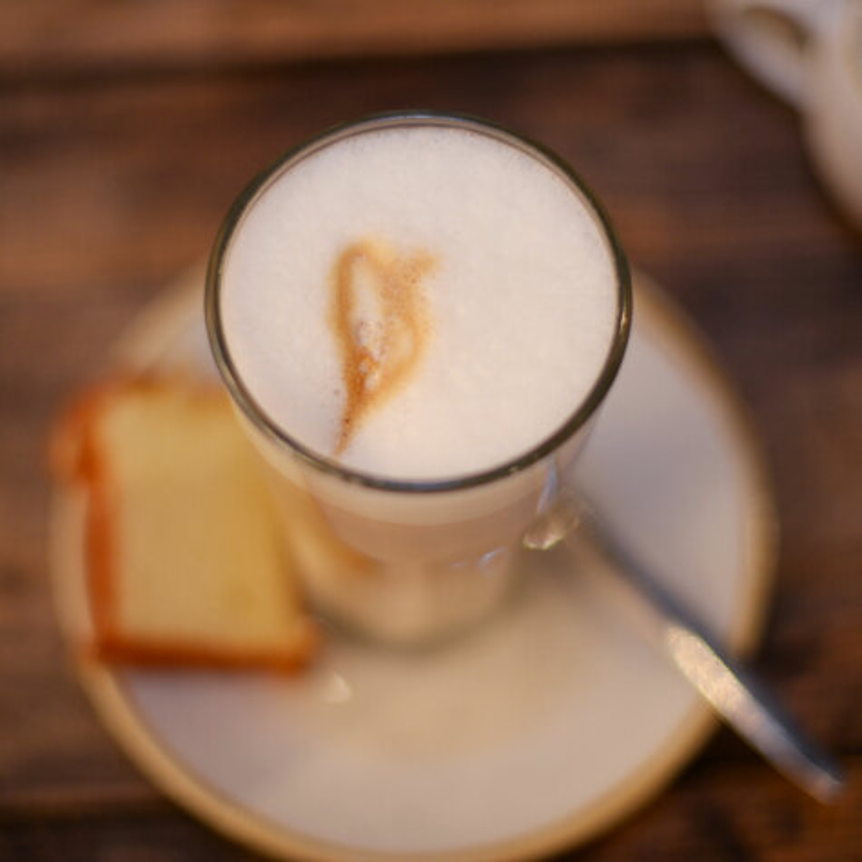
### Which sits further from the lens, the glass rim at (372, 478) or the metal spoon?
metal spoon

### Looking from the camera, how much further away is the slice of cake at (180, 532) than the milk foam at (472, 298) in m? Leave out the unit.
0.088

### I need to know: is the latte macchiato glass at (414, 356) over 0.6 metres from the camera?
No.

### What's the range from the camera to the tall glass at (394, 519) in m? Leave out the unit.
0.297

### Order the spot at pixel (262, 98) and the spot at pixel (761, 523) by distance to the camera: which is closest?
spot at pixel (761, 523)

